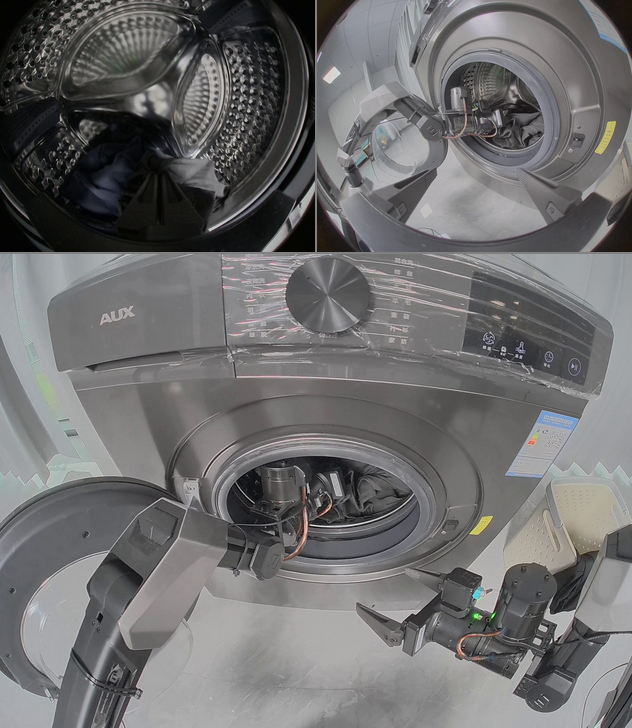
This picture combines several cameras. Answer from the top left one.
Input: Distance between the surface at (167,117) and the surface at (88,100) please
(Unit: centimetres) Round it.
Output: That's roughly 19 cm.
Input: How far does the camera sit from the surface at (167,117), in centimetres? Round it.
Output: Approximately 18 cm.
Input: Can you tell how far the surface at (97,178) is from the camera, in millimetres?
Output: 117 mm or so.
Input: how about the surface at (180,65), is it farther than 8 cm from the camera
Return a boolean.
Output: true
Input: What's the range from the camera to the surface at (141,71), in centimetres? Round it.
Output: I'd say 15 cm.
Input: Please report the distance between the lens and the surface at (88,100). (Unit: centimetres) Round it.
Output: Depth: 16 cm.
